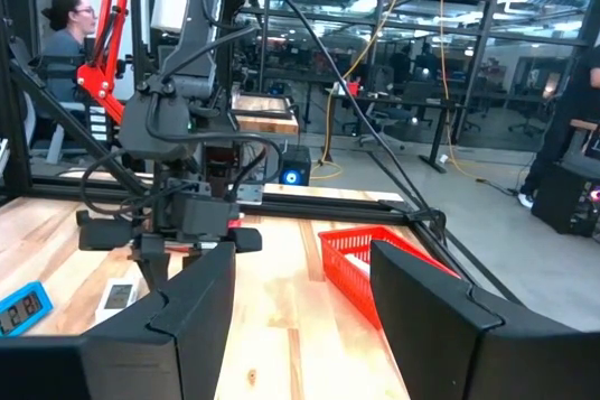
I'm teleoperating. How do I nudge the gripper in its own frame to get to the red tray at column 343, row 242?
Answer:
right 8.3 cm, then down 18.1 cm, then forward 36.2 cm
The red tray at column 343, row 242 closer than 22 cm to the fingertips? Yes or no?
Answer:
no
